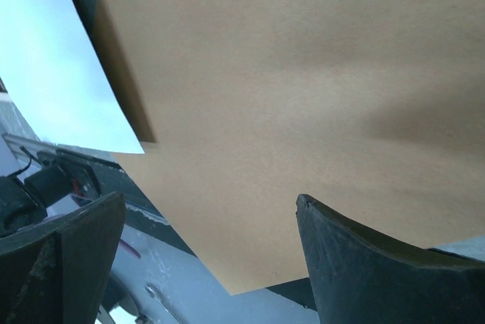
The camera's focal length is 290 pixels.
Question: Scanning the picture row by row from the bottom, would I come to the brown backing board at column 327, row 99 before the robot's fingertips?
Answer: no

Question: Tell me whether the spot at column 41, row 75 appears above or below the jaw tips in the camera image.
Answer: above

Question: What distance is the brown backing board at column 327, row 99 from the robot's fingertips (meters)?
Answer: about 0.092 meters

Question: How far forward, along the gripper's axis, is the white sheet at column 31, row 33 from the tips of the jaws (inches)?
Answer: about 8.8 inches

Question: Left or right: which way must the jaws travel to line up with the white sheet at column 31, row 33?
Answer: left

